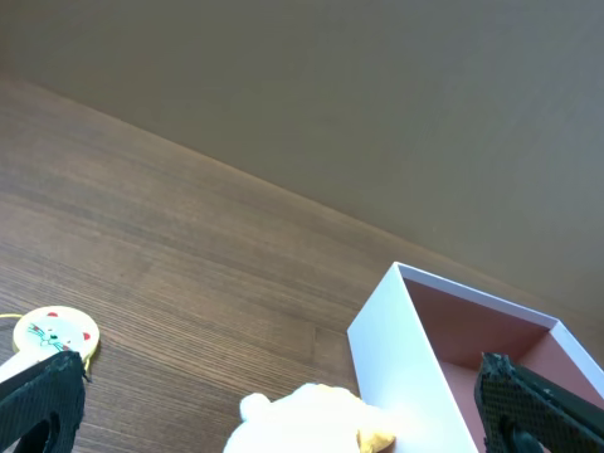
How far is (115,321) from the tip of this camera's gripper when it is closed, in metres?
0.243

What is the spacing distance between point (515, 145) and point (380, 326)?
0.397 metres

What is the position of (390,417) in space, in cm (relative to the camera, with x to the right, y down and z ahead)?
(6.2, 13.4, 28.8)

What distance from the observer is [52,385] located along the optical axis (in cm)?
8.0

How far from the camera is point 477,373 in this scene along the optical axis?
1.424 feet

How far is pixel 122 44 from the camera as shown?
0.533m

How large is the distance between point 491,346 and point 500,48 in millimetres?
373

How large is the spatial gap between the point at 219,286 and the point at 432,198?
389 mm

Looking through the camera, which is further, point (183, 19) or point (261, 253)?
point (183, 19)

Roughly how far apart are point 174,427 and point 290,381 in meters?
0.098

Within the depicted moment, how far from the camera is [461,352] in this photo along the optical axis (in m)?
0.421

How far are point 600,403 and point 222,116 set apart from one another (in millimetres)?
524

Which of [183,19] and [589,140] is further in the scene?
[589,140]

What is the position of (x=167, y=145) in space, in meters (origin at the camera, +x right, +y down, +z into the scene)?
(-0.194, -0.117, 0.581)

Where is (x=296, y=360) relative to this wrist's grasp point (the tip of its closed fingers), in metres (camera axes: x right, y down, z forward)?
(0.000, 0.078, 0.246)

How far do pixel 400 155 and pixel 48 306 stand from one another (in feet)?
1.585

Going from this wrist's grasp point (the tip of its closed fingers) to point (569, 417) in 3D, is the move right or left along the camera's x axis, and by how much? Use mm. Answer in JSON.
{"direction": "right", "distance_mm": 49}

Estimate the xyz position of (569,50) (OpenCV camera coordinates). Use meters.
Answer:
(0.340, -0.224, 0.532)

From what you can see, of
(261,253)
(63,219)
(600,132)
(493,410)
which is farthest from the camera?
(600,132)

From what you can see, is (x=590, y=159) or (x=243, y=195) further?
(x=590, y=159)

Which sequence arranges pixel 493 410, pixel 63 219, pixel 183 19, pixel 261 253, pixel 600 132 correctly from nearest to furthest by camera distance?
pixel 493 410 < pixel 63 219 < pixel 261 253 < pixel 183 19 < pixel 600 132

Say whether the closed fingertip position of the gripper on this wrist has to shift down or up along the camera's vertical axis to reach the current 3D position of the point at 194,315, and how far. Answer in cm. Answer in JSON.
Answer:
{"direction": "down", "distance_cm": 3.9}

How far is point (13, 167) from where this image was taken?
390mm

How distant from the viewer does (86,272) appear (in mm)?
322

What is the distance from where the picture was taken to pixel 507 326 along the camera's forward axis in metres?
0.405

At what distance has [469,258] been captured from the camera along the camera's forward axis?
685 millimetres

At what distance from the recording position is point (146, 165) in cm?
50.5
